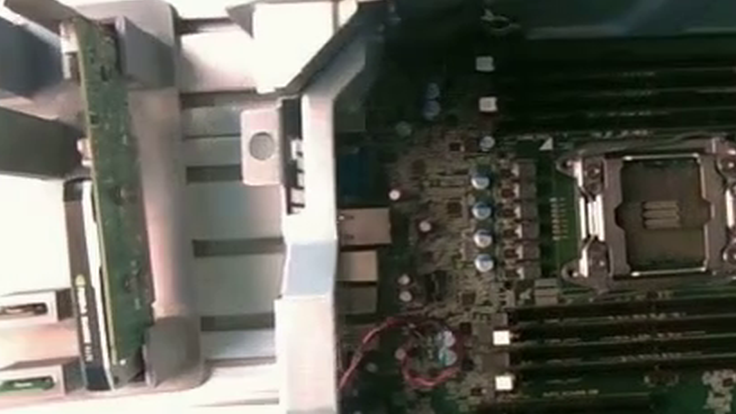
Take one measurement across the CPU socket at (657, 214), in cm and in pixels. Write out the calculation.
Actual size ≈ 7.5 cm
Endpoints: (654, 141), (661, 288)
Size in pixels = √((661 − 654)² + (288 − 141)²) = 147 px
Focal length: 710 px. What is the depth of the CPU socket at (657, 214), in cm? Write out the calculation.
Distance from the camera = focal length × actual size ÷ size in pixels = 710 × 7.5 ÷ 147 = 36.2 cm
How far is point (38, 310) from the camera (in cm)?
34.7
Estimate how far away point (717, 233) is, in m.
0.360
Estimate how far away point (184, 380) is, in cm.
36.6
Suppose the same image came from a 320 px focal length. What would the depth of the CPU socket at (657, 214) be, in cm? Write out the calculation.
Distance from the camera = focal length × actual size ÷ size in pixels = 320 × 7.5 ÷ 147 = 16.3 cm
